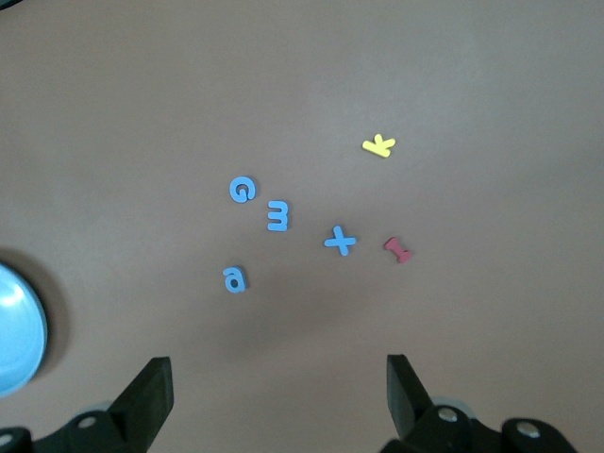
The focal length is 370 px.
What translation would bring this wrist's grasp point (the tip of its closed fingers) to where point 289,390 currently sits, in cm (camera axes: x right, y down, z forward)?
(-0.9, 15.5, 31.8)

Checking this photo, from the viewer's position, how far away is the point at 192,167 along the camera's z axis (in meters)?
0.453

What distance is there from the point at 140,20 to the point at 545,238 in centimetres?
54.8

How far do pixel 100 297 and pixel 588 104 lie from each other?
64.1 centimetres

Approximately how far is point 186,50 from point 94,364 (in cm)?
43.4

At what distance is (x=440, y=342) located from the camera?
455mm

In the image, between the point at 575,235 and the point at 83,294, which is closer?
the point at 575,235

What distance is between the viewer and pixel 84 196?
470 millimetres

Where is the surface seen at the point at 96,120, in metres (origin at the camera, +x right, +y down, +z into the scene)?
(-0.261, -0.135, 0.455)

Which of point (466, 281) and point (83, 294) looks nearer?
point (466, 281)

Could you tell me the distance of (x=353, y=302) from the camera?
0.458 m

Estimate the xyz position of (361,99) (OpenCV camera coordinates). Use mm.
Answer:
(67, -150, 425)

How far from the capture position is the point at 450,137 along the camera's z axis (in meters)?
0.421

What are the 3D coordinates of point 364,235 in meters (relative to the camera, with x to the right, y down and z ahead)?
(0.074, 0.009, 0.445)

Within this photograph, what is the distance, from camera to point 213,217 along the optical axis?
1.506 feet

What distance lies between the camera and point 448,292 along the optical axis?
0.446 m

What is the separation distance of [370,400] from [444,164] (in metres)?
0.313

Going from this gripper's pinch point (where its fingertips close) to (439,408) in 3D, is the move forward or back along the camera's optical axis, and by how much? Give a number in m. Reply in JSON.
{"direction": "back", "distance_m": 0.056}

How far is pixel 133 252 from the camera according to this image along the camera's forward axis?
47.5 cm

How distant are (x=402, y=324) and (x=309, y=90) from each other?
0.307 m

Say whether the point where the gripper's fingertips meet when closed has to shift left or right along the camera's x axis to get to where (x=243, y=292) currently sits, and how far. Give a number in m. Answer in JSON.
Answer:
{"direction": "left", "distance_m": 0.067}

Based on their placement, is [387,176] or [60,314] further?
[60,314]

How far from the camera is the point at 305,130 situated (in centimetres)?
43.5

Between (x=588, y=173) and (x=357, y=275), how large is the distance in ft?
0.948

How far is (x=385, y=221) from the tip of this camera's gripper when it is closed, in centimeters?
30.5
